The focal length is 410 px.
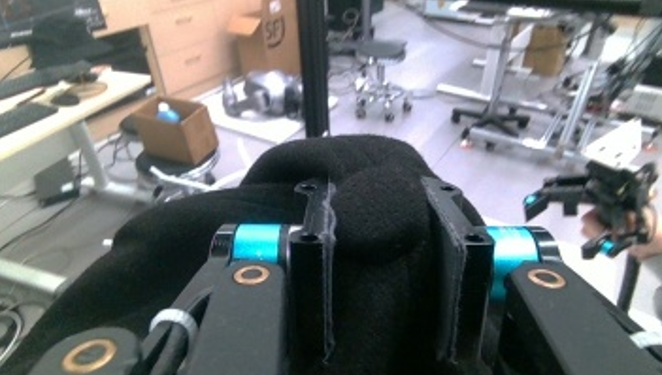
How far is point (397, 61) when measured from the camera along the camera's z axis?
257.5 cm

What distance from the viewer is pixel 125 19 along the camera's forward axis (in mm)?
2478

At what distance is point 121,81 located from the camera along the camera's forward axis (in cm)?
165.4

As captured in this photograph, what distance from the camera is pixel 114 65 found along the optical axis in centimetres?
249.4

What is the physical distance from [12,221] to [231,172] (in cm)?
103.7

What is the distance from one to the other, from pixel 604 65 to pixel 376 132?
5.733 ft

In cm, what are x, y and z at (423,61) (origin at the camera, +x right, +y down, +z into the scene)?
(82.6, -112.8, 365.6)

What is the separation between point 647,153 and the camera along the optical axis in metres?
2.322

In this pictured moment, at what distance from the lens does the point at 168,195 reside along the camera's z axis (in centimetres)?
186.7

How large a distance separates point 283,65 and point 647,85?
2.476 m

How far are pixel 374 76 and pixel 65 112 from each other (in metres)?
2.209

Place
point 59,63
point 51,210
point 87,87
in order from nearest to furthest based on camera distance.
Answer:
point 59,63, point 87,87, point 51,210

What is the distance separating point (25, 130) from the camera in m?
1.312

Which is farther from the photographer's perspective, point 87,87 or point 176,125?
point 87,87

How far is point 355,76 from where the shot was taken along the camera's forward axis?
3371 millimetres

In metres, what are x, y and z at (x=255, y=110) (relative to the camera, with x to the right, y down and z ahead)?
(-0.493, -0.506, 2.695)

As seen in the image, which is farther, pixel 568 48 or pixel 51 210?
pixel 568 48

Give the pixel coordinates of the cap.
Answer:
[351, 168]
